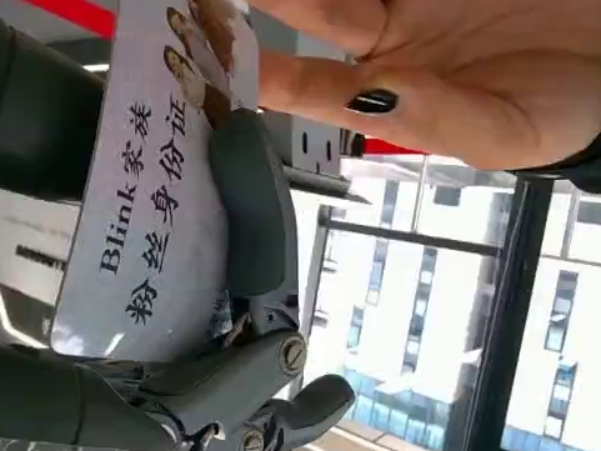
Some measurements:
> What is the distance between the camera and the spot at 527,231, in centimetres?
331.0
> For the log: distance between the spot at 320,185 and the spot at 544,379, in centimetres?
258.3
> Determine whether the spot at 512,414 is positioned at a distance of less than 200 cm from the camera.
no
